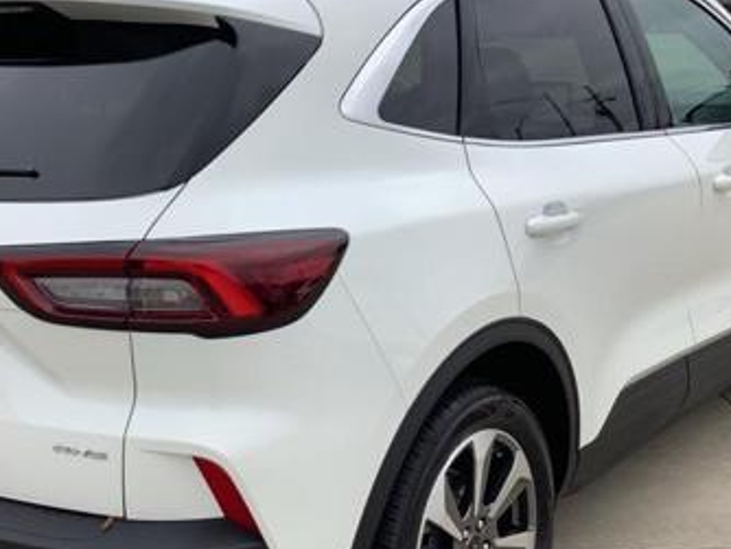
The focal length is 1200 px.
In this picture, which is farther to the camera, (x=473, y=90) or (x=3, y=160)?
(x=473, y=90)

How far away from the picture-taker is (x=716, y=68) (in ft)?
13.1

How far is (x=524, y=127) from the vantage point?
2969 millimetres

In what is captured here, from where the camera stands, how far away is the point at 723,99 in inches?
156

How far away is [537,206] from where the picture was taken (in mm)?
2836

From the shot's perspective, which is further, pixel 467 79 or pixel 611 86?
pixel 611 86

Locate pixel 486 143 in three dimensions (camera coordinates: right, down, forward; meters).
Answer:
(0.28, -0.30, 2.80)

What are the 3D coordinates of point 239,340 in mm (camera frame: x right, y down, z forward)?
(-226, 118, 2138)

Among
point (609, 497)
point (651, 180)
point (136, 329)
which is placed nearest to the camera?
point (136, 329)

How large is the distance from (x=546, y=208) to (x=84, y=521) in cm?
131

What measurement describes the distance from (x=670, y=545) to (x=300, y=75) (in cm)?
206

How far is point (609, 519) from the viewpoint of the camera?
12.7ft

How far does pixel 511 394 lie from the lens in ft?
9.57

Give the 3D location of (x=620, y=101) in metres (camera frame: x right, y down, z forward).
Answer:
(0.71, -0.48, 3.40)

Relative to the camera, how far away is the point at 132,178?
220cm

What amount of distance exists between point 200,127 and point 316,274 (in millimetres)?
352

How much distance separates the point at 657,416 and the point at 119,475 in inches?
74.9

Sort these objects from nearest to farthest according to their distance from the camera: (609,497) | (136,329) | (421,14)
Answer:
(136,329), (421,14), (609,497)

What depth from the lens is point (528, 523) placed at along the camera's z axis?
9.77ft

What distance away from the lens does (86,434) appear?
2.16 metres

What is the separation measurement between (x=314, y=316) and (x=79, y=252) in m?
0.44

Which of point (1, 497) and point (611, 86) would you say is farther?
point (611, 86)

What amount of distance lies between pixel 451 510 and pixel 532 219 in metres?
0.69
